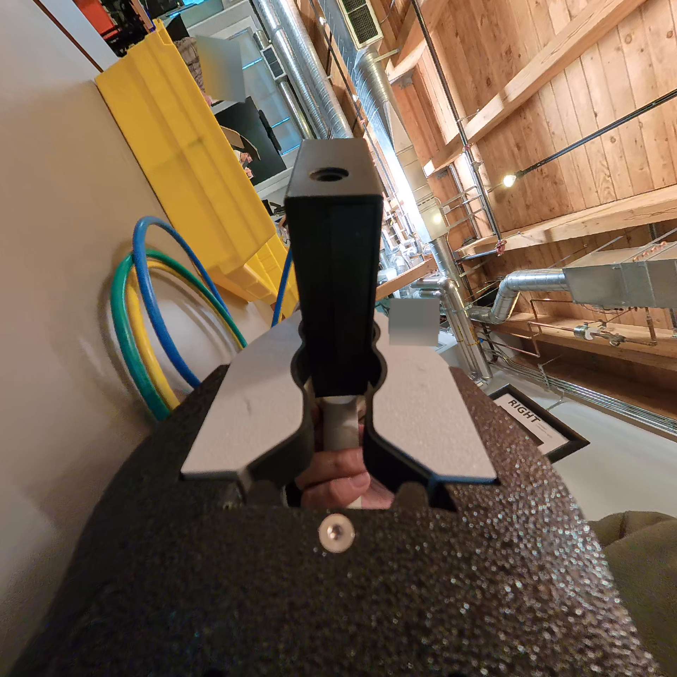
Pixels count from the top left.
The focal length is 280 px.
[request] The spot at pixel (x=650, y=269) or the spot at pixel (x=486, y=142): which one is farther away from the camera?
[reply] The spot at pixel (x=486, y=142)
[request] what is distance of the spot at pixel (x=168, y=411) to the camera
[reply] 14 cm
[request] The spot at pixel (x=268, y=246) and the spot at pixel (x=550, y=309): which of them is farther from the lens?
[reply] The spot at pixel (x=550, y=309)
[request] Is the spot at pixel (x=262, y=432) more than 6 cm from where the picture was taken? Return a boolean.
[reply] True
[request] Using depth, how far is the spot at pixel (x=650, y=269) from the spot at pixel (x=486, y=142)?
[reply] 241 cm
